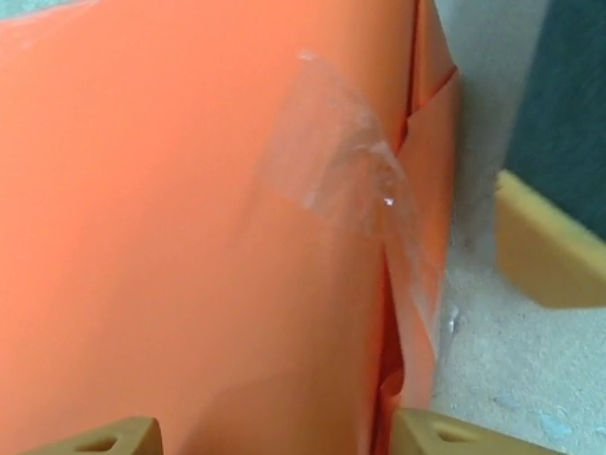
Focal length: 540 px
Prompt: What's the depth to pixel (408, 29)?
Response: 10.8 centimeters

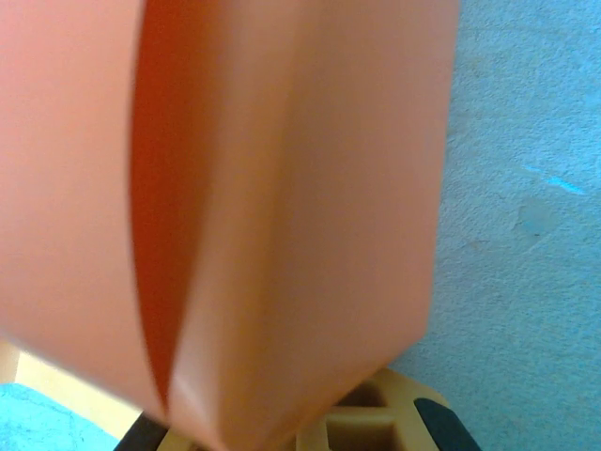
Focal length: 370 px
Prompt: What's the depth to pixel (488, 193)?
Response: 7.9 centimeters

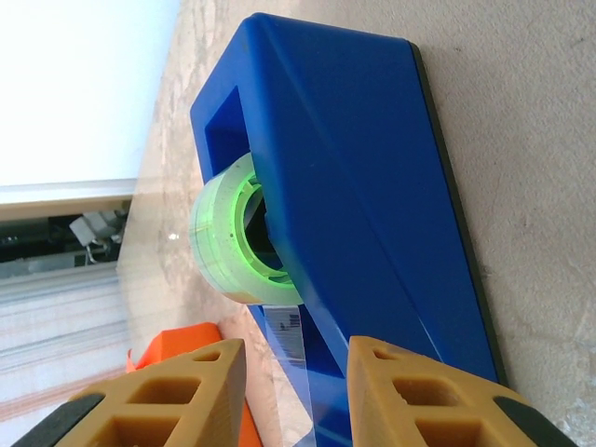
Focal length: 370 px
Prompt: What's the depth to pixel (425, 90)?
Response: 12.3 centimeters

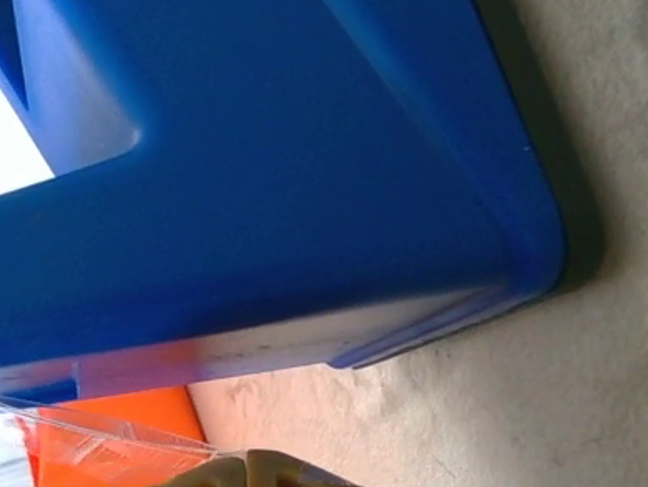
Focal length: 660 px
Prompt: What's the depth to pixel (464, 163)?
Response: 6.4 centimeters

